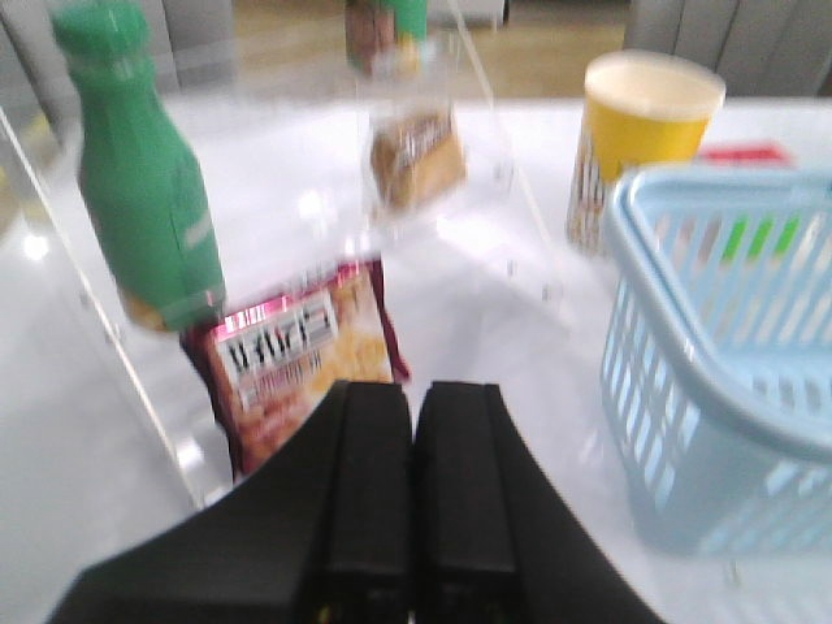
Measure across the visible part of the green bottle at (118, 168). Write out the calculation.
Real size ≈ 6.0 cm
Opposite edges: (79, 182), (188, 145)
Apparent size = sqrt((188 - 79)^2 + (182 - 145)^2) = 115 px
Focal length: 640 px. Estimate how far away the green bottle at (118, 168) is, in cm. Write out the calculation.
Distance from the camera = focal length * real size / apparent size = 640 * 6.0 / 115 = 33.4 cm
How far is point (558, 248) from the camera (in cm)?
67.1
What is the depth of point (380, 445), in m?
0.095
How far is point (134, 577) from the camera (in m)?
0.063
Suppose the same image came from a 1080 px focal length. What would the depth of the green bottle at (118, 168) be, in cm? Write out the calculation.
Distance from the camera = focal length * real size / apparent size = 1080 * 6.0 / 115 = 56.3 cm
